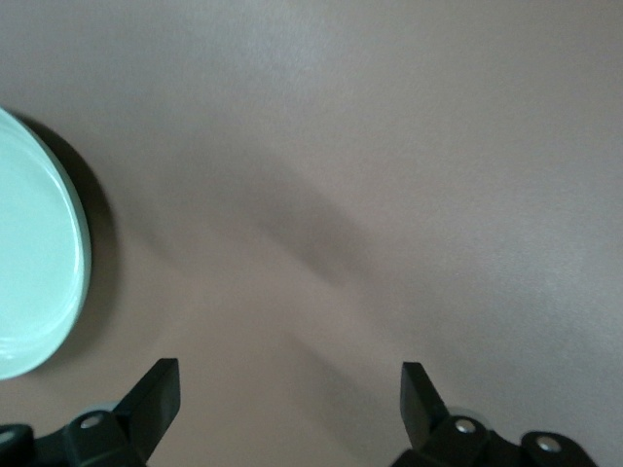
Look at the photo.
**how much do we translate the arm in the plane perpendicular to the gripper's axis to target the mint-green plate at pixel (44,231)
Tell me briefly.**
7.1 in to the left and 2.3 in up.

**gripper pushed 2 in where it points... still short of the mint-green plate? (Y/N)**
Y

